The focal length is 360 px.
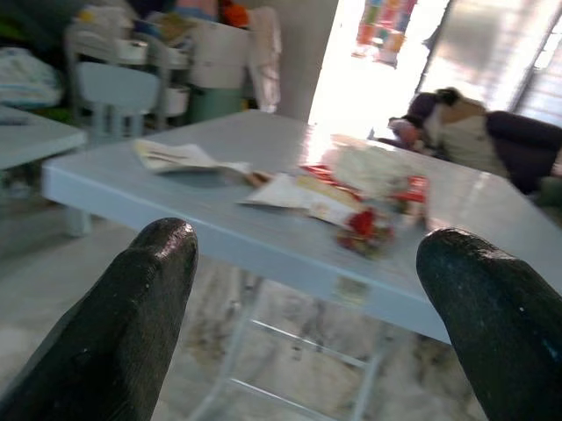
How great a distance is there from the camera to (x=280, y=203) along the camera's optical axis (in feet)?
1.46

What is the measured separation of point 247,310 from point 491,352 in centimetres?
83.7

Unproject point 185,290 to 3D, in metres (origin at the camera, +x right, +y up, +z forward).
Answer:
(-0.026, -0.022, 0.096)

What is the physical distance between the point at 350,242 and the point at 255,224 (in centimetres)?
11.1

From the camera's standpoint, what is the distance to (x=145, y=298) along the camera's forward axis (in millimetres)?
67

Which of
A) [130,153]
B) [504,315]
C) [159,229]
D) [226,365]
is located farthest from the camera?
[226,365]

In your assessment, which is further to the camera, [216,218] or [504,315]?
[216,218]

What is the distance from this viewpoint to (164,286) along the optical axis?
0.08 meters

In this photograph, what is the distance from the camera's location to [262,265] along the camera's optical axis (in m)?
0.39

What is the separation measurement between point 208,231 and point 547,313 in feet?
1.16

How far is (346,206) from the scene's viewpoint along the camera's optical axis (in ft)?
1.47

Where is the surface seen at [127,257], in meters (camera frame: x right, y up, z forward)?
(-0.032, -0.010, 0.074)

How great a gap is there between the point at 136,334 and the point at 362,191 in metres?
0.53

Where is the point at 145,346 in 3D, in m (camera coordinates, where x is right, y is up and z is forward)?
(-0.026, -0.026, 0.067)

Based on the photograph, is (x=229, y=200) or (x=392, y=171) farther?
(x=392, y=171)

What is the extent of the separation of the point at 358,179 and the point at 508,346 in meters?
0.52

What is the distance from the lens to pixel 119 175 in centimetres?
44.5

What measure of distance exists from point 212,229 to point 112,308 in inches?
13.15

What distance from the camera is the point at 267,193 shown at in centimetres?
47.0

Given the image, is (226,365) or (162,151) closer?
(162,151)

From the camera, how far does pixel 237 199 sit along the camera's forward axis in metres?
0.46

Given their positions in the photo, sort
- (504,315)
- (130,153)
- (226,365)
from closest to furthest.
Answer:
(504,315), (130,153), (226,365)

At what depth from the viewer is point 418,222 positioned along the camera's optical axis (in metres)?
0.53
